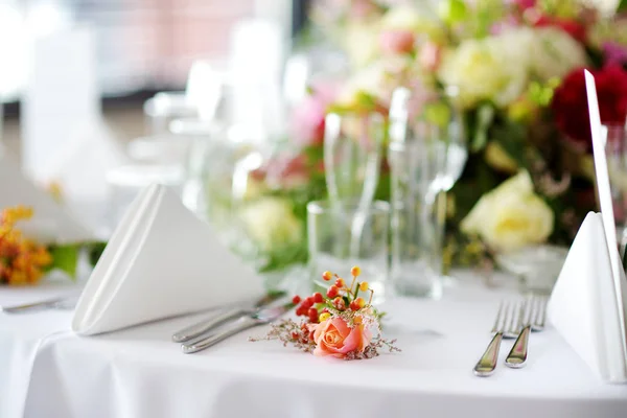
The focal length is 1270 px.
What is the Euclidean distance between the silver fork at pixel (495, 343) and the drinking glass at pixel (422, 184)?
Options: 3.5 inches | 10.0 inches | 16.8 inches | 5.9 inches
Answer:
10.0 inches
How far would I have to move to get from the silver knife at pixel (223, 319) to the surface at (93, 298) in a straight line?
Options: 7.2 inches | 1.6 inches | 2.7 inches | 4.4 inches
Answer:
4.4 inches
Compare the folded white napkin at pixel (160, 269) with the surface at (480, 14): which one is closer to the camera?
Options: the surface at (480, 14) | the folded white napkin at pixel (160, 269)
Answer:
the folded white napkin at pixel (160, 269)
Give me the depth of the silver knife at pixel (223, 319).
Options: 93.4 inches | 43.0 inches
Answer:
43.0 inches
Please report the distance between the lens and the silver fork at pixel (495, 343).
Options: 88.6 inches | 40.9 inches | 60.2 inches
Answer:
40.9 inches
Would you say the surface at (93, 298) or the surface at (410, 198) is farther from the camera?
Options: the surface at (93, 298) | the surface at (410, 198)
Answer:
the surface at (410, 198)
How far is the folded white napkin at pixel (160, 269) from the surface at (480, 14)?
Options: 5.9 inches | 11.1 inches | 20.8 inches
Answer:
20.8 inches
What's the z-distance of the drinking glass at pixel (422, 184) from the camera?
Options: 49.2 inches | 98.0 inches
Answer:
49.2 inches
